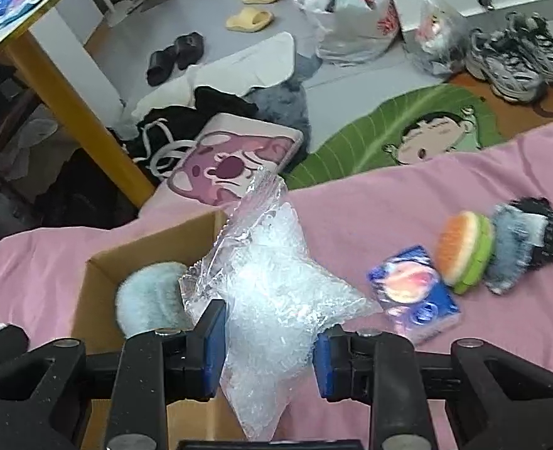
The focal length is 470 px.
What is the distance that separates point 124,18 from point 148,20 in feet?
1.156

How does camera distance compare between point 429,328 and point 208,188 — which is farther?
point 208,188

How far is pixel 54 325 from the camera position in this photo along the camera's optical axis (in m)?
0.498

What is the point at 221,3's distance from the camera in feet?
6.591

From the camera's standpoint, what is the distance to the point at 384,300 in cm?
33.9

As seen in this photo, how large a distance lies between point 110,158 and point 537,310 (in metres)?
0.973

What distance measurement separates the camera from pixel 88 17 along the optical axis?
237.1cm

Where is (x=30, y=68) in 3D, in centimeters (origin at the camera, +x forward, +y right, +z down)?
(82.9, -50.5, -31.6)

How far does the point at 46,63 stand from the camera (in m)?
0.846

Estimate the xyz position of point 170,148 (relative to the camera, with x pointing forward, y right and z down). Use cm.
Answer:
(122.2, -28.3, -20.4)

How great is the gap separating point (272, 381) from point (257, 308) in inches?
0.87

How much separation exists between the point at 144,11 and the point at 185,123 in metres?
1.617

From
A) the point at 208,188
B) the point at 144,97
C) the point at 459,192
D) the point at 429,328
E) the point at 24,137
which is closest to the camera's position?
the point at 429,328

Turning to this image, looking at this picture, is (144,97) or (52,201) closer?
(52,201)

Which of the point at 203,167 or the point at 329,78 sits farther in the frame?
the point at 329,78

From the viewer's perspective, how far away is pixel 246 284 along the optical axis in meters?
0.138

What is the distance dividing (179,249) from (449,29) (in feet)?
3.158

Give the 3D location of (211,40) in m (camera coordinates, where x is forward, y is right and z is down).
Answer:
(1.791, -0.262, -0.746)

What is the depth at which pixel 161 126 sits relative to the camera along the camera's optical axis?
4.014 ft

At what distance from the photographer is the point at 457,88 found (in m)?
1.073

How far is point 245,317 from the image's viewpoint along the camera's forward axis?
13.4 centimetres

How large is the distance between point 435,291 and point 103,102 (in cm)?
158.5

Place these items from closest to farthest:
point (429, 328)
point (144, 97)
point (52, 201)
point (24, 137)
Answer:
point (429, 328) < point (52, 201) < point (24, 137) < point (144, 97)
